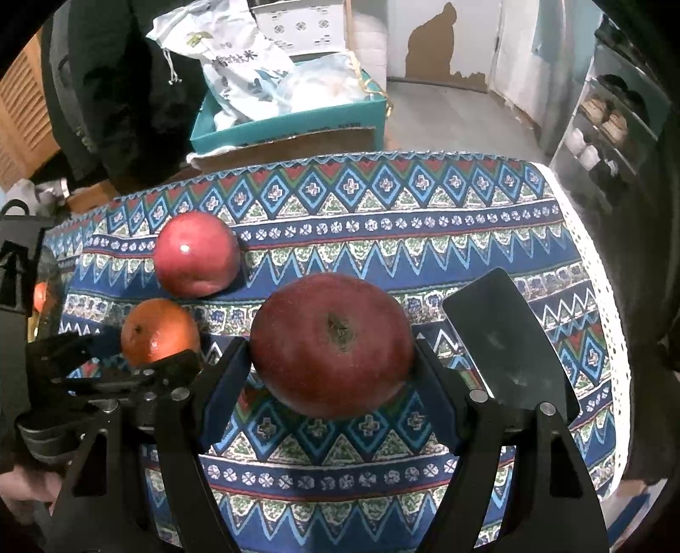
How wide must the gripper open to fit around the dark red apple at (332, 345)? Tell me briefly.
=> Roughly 6.9 cm.
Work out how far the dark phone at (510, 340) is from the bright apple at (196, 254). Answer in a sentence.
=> They're about 24.0 cm apart.
